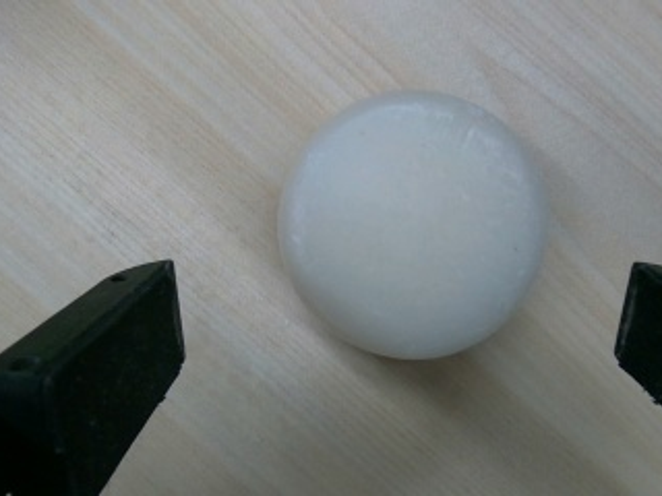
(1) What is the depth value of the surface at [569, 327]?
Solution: That's 134 mm.
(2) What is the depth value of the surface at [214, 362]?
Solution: That's 149 mm.
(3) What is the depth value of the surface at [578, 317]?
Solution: That's 134 mm.
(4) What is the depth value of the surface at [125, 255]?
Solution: That's 150 mm.
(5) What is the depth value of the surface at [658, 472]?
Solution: That's 133 mm.
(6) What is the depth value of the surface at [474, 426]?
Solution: That's 140 mm.
